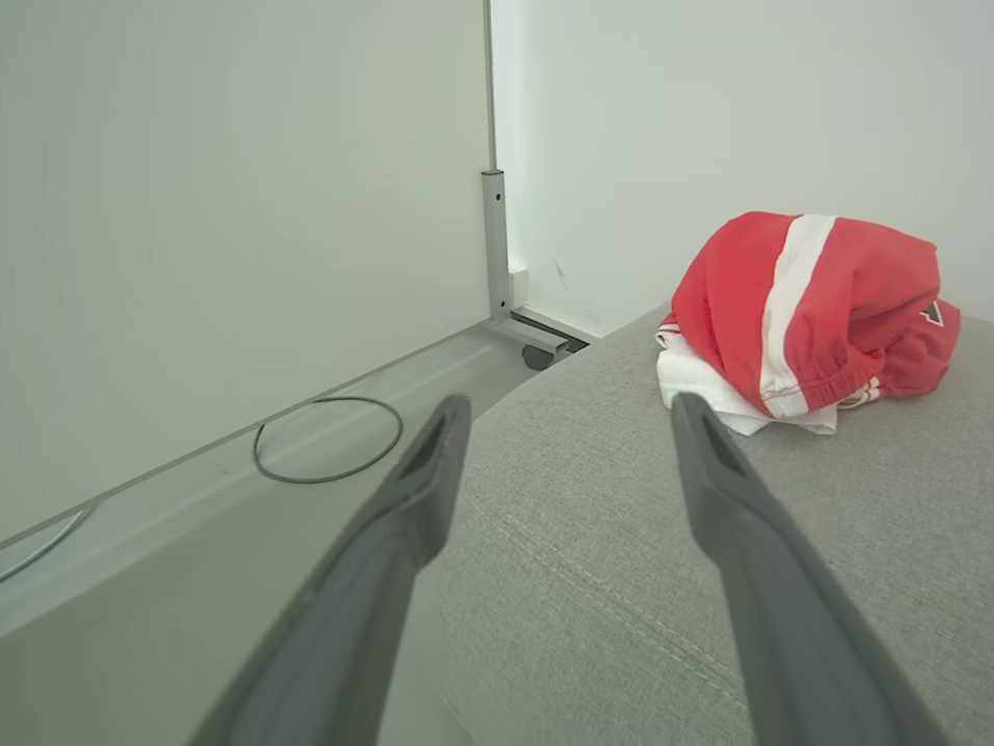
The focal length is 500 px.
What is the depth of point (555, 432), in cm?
33.8
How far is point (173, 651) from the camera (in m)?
0.533
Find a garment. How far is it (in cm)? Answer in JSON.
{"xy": [810, 314], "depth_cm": 26.2}
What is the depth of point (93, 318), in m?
0.554
